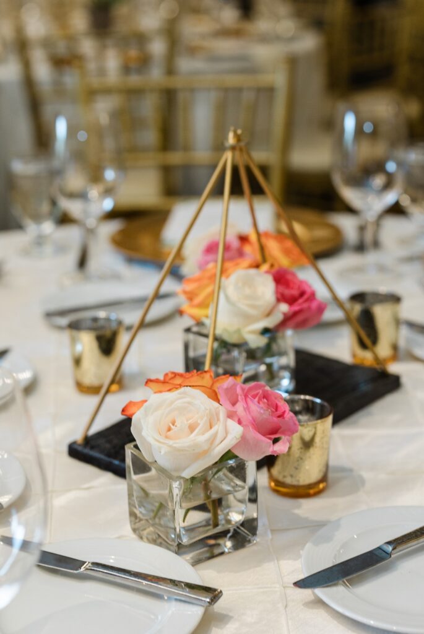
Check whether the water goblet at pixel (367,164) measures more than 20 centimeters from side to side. No
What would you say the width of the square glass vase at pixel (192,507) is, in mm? About 69 millimeters.
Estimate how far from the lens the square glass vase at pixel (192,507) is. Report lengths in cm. Looks like 93.2 centimeters.
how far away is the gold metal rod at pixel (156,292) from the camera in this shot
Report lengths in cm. Depth: 105.1 centimeters.
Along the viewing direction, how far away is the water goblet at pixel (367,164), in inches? Around 62.2 inches.
